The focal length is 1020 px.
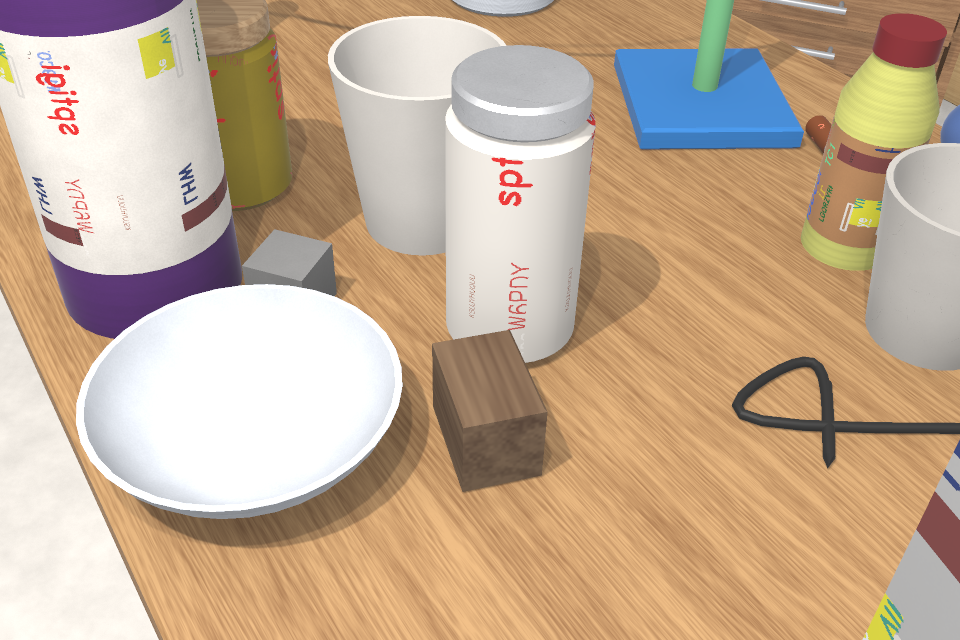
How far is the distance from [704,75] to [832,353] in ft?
0.765

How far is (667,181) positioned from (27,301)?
356mm

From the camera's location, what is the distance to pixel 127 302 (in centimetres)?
47.2

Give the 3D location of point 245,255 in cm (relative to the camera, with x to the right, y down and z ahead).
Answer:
(-12.4, -3.4, 54.0)

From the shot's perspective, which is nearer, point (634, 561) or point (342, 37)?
point (634, 561)

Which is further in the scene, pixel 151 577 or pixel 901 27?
pixel 901 27

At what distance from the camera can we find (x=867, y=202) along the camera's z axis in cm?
51.2

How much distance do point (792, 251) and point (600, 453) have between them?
0.188 m

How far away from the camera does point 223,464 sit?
426mm

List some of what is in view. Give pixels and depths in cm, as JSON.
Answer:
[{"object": "cup", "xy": [400, 125], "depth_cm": 47.9}, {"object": "bowl", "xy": [239, 400], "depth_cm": 45.4}]

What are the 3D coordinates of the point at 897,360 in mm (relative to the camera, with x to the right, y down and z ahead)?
(200, 19, 488)

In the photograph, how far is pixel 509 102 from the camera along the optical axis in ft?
1.291

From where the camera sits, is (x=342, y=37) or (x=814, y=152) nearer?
(x=342, y=37)

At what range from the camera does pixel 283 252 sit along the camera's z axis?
0.491 m

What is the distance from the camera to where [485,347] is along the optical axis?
42.9 centimetres

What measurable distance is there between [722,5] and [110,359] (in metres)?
0.410

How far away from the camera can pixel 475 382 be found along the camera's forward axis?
41.3 centimetres

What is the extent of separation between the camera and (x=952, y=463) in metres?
0.250
